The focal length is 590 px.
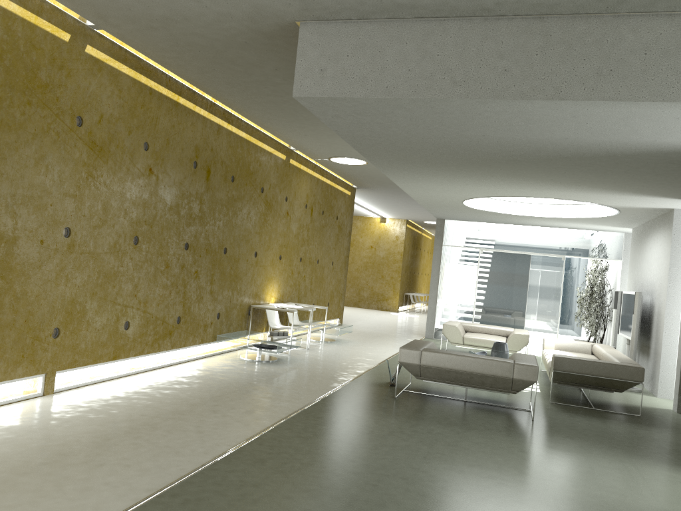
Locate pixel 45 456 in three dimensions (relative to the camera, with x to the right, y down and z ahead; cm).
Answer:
(-188, 128, 376)

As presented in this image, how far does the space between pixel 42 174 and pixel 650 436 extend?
626 centimetres

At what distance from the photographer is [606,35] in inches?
160

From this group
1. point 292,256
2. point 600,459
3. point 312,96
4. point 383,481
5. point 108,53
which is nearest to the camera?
point 383,481

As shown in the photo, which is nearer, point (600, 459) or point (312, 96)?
point (312, 96)

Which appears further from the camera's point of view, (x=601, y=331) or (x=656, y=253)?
(x=601, y=331)

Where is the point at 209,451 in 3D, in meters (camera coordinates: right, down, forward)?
(-0.92, 1.38, 4.17)

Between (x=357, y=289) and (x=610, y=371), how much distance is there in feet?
47.3

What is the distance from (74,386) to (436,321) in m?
8.98

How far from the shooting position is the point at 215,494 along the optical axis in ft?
11.3

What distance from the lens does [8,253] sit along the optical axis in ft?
15.4

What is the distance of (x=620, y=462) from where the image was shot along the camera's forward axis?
494 centimetres

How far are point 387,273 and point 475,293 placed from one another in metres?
8.04

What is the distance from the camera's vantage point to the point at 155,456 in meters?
3.96

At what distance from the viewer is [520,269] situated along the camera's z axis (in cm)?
1274

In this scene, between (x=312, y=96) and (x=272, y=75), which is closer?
(x=312, y=96)

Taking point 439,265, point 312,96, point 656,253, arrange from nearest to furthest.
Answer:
point 312,96 < point 656,253 < point 439,265

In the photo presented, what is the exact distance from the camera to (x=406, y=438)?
5009mm

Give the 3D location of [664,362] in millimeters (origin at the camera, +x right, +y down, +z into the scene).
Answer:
(4586, 1522, 8360)

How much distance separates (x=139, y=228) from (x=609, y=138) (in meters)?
4.64

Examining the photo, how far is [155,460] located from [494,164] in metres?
4.62

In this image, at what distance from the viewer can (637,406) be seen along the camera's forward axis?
7.51 meters

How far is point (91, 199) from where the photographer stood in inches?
217
